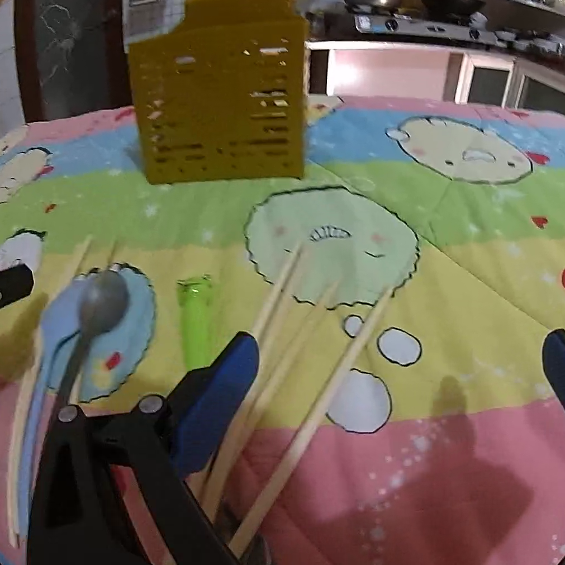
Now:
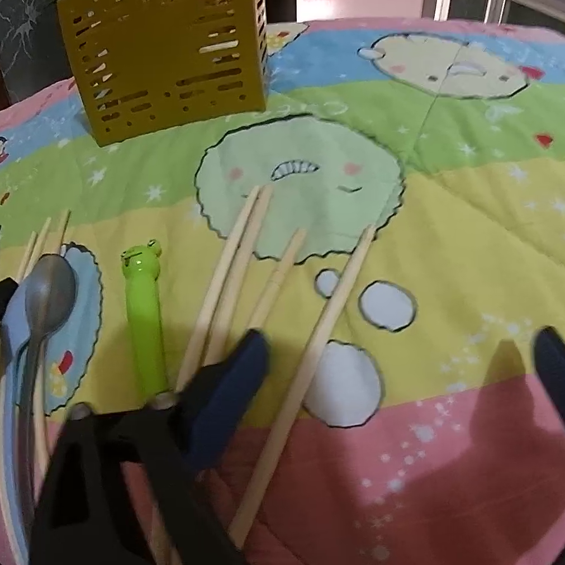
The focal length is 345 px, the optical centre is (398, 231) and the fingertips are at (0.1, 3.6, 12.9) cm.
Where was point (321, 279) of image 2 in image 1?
[348, 322]
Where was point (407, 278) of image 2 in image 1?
[416, 328]
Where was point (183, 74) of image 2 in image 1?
[235, 136]
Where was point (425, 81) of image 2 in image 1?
[442, 165]
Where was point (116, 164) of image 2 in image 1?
[169, 203]
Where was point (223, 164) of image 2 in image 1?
[269, 220]
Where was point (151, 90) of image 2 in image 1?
[205, 145]
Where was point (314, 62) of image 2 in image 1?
[347, 137]
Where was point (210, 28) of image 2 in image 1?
[264, 100]
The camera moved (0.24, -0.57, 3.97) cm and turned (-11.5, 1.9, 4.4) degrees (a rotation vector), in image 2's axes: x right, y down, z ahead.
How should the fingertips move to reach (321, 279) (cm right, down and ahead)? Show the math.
Match in image 1: (348, 322)
Lens distortion: too large to triangulate
Estimated depth ≈ 13.8 cm
Right of the camera = (x - centre x) × depth / focal length = (321 - 398) × 13.8 / 345 = -3.1 cm
Down from the camera = (y - centre y) × depth / focal length = (279 - 231) × 13.8 / 345 = 1.9 cm
Offset = (right, down, depth) - fingertips = (-3.1, 1.9, 13.8) - (0.1, 3.6, 12.9) = (-3.2, -1.7, 0.9) cm
Would the fingertips close on that exact spot? maybe
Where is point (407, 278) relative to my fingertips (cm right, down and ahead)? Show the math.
Match in image 1: (416, 328)
Lens distortion: too large to triangulate
Estimated depth ≈ 14.2 cm
Right of the camera = (x - centre x) × depth / focal length = (407 - 398) × 14.2 / 345 = 0.4 cm
Down from the camera = (y - centre y) × depth / focal length = (278 - 231) × 14.2 / 345 = 1.9 cm
Offset = (right, down, depth) - fingertips = (0.4, 1.9, 14.2) - (0.1, 3.6, 12.9) = (0.3, -1.7, 1.3) cm
Would the fingertips close on that exact spot? no
